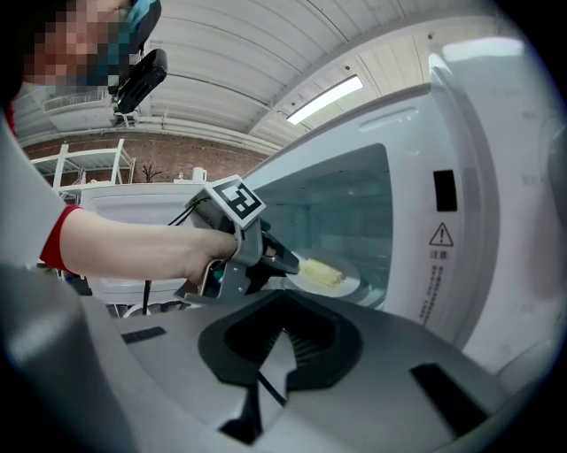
true distance the point at (222, 188) to the point at (314, 120): 269 centimeters.
deeper of the point at (223, 223) and the point at (238, 223): The point at (223, 223).
the point at (223, 223) / the point at (238, 223) distance: 4 centimeters.
camera range to the point at (220, 266): 12 centimeters.
3D distance between the point at (178, 264) and the point at (241, 167): 264 centimeters.
